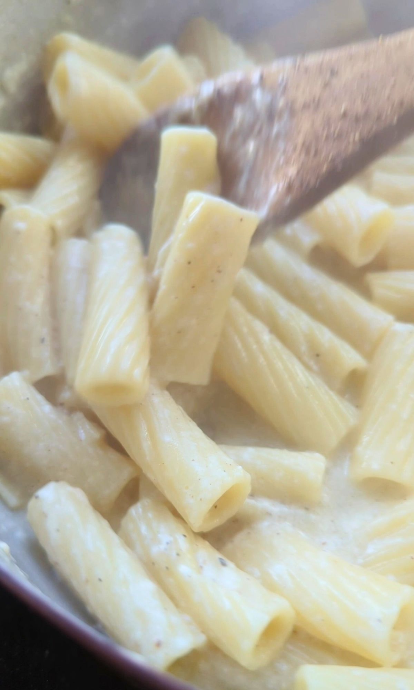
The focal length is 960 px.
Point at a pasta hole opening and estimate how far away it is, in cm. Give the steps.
Position in the image: (225, 505)
Opposite edges: (201, 530), (246, 482)
Size in pixels = √((246 - 201)² + (530 - 482)²) = 66 px
Real size ≈ 1.5 cm
Distance = focal length · real size / size in pixels = 960 · 1.5 / 66 = 21.8 cm
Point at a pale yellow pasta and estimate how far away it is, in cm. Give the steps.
Position in the image: (198, 285)
Opposite edges: (171, 379), (221, 198)
Size in pixels = √((221 - 171)² + (379 - 198)²) = 188 px
Real size ≈ 4.4 cm
Distance = focal length · real size / size in pixels = 960 · 4.4 / 188 = 22.5 cm
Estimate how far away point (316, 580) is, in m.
0.204
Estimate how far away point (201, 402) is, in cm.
24.8
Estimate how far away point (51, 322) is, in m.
0.242
